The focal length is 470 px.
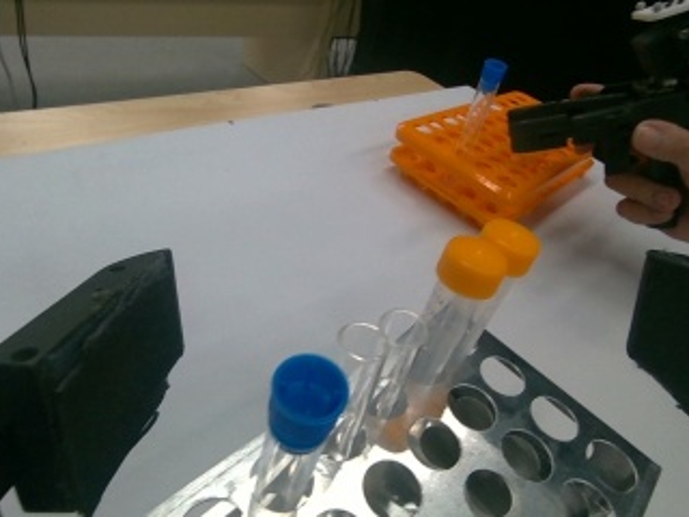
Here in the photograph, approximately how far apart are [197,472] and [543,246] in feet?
1.067

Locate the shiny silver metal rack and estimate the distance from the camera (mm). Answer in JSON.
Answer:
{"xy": [502, 453], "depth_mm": 159}

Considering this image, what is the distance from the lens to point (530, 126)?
0.349 meters

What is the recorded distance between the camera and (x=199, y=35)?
1545 millimetres

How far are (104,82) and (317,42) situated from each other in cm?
82.8

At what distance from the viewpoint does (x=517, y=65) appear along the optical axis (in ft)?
4.079

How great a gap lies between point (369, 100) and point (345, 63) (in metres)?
1.396

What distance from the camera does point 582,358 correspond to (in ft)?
1.007

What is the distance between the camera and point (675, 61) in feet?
0.992

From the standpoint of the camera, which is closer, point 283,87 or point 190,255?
point 190,255

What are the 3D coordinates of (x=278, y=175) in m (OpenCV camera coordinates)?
(-0.055, -0.069, 0.391)

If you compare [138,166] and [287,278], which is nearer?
[287,278]

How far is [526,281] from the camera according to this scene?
1.176ft

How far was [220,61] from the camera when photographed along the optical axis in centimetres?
218.7

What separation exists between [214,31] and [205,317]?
5.144ft

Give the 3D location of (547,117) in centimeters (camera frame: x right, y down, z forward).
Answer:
(15.4, -10.6, 34.7)

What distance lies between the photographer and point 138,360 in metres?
0.076

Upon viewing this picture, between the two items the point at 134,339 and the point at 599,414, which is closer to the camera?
the point at 134,339
